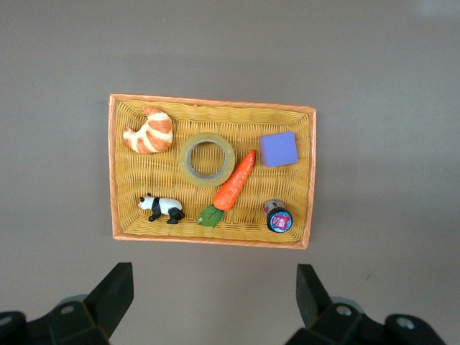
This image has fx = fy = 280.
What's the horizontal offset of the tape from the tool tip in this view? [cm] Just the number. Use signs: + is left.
+5.4
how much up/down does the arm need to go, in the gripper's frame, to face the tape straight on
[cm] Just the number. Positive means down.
-1.9
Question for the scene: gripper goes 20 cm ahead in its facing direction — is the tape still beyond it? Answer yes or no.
yes
